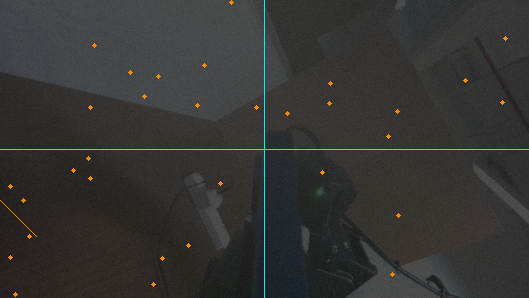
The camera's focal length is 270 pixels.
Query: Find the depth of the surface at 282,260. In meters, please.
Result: 0.066 m.
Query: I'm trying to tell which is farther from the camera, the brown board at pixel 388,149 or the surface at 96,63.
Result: The brown board at pixel 388,149.
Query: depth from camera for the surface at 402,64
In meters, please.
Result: 0.944 m.
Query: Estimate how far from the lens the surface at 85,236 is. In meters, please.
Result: 0.382 m.
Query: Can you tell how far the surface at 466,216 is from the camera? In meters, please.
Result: 0.912 m.
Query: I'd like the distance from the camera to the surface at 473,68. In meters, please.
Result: 2.669 m.
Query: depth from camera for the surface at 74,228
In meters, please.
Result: 0.371 m.
